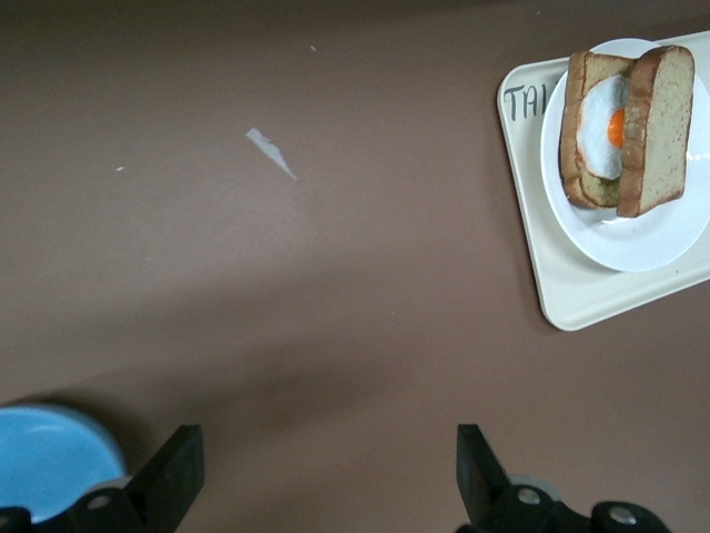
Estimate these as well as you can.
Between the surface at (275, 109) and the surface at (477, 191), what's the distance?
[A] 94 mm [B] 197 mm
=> [B] 197 mm
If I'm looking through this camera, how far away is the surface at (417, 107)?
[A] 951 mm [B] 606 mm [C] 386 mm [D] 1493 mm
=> [C] 386 mm
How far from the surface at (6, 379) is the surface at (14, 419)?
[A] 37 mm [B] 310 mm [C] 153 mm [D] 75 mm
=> [A] 37 mm
